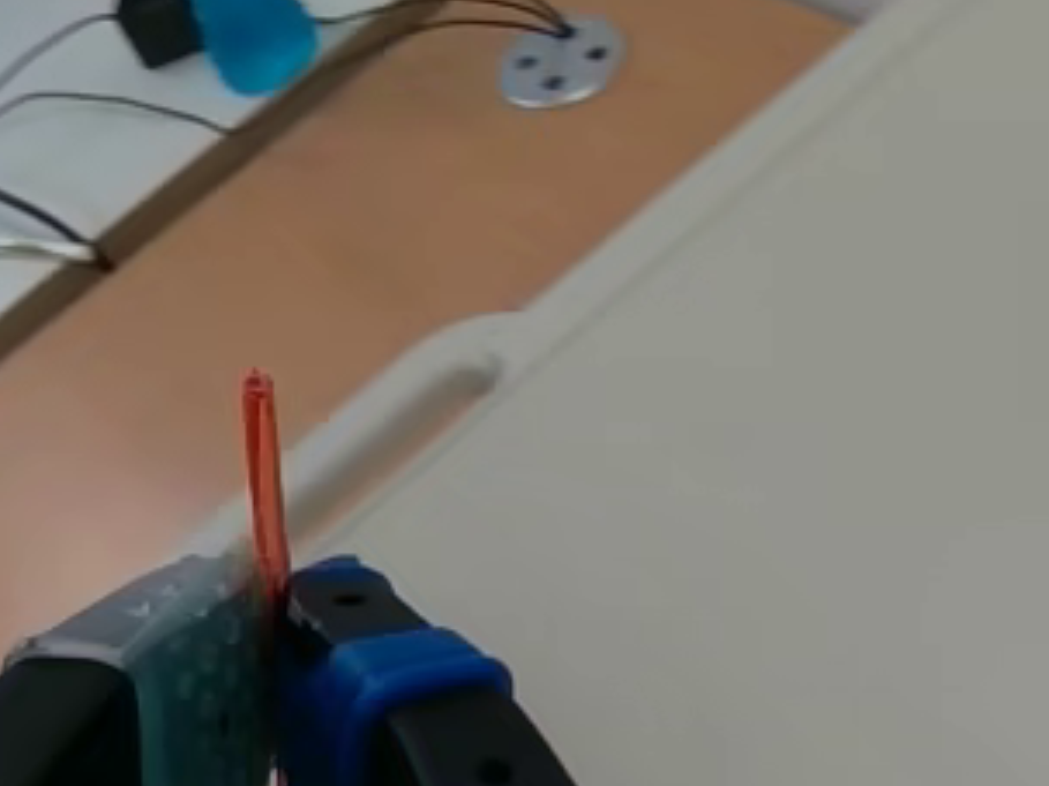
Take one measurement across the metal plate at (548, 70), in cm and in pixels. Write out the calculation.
Physical size ≈ 7.1 cm
Opposite edges: (504, 88), (620, 42)
Apparent size = √((620 - 504)² + (88 - 42)²) = 125 px
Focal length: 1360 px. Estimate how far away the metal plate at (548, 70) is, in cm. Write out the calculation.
Depth = focal length · physical size / apparent size = 1360 · 7.1 / 125 = 77.2 cm
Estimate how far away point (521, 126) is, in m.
0.77
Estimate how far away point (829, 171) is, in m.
0.37
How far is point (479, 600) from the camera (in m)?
0.34
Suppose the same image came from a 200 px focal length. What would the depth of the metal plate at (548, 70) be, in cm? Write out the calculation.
Depth = focal length · physical size / apparent size = 200 · 7.1 / 125 = 11.4 cm
